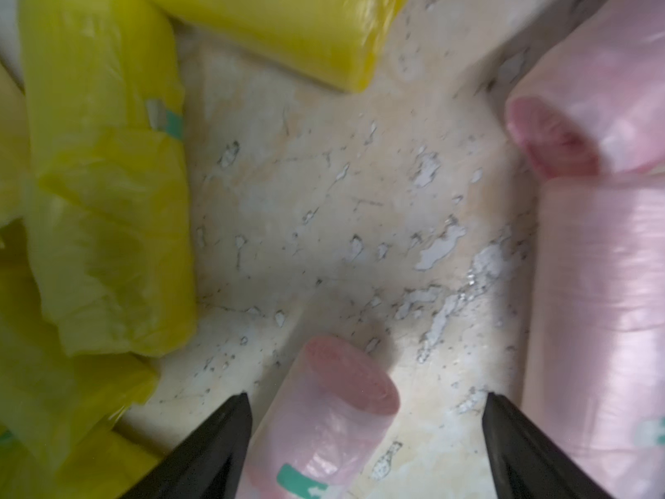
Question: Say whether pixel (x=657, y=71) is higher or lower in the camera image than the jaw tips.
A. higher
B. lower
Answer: A

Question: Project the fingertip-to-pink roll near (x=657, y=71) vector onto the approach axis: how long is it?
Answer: 2.9cm

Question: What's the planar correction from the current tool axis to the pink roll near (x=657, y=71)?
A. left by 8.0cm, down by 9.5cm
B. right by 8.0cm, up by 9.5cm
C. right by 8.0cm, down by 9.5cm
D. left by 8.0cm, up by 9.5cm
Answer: B

